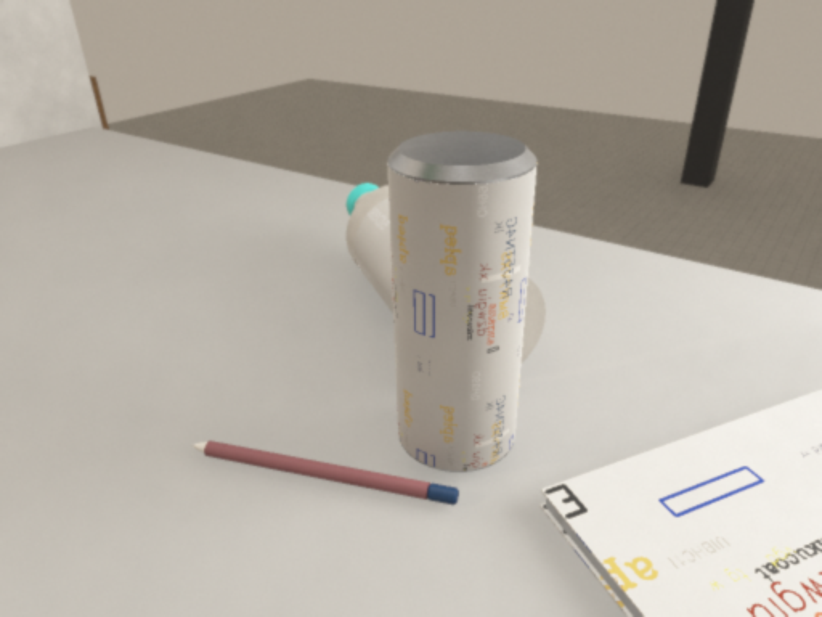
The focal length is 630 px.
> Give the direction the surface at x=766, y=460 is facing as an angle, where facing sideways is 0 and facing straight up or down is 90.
~90 deg
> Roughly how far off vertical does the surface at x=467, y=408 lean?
~0 deg
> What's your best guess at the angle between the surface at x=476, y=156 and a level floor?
~0 deg
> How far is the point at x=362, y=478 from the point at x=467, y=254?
~11 cm
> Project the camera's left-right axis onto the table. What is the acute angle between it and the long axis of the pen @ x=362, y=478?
~16 deg
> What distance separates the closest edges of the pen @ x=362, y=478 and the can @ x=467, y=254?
~1 cm
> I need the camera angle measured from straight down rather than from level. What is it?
~60 deg
